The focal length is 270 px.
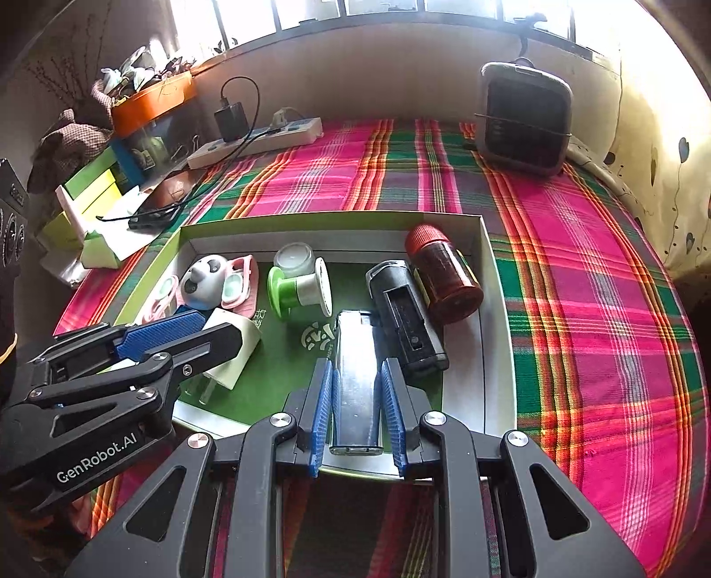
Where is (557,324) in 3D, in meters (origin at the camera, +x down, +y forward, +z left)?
(0.016, 0.139, -0.130)

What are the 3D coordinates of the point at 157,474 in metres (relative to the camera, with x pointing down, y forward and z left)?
(0.048, 0.048, 0.053)

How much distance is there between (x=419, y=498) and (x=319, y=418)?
0.068m

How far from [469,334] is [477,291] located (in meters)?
0.028

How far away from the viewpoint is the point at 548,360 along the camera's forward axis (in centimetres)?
12.6

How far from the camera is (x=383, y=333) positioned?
0.454 feet

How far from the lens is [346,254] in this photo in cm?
18.8

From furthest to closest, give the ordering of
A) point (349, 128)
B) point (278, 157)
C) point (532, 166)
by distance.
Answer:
point (349, 128)
point (278, 157)
point (532, 166)

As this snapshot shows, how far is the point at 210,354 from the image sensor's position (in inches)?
4.31

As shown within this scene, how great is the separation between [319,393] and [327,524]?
0.235 ft

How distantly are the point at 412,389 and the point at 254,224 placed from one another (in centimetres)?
16.0

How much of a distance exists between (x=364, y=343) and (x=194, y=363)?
0.080 meters

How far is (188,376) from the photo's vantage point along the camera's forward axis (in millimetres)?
99

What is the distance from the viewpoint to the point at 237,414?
0.132m

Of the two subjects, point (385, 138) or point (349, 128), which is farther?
point (349, 128)

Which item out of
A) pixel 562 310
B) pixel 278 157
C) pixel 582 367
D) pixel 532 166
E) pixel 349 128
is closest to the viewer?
pixel 582 367

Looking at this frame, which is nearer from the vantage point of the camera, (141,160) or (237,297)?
(237,297)

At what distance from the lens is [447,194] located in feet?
0.769

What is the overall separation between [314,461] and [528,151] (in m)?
0.342

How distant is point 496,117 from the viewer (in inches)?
8.83

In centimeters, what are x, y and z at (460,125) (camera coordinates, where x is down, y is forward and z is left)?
(-29.3, 37.0, -18.0)

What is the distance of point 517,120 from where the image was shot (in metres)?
0.214

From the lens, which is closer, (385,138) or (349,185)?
(349,185)
